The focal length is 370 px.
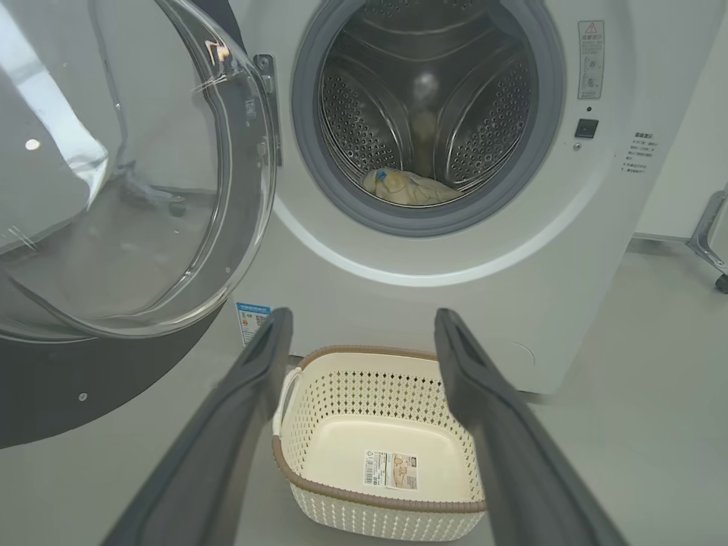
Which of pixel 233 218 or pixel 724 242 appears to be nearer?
pixel 233 218

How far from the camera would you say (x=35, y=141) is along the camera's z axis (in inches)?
8.48

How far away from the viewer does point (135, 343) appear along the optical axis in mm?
348

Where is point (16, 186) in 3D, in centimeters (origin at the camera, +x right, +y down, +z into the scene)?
(-20.7, -5.1, 21.1)

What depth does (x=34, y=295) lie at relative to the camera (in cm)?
22.7

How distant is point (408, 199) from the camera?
0.651m

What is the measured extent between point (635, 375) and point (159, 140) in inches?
35.40

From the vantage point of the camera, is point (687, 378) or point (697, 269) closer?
point (687, 378)

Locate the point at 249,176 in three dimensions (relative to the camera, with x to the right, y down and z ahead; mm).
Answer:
(-123, -103, 391)

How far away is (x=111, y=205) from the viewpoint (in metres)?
0.275

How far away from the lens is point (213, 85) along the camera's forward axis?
343 millimetres

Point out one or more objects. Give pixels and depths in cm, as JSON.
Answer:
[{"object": "steel drum", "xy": [424, 99], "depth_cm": 76.1}]

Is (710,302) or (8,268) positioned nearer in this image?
(8,268)

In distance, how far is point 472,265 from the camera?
559 millimetres

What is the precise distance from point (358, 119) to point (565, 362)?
57.4 centimetres

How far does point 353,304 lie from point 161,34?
0.445 metres

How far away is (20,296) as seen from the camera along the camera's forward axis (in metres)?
0.228

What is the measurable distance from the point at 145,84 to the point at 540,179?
44.6 cm
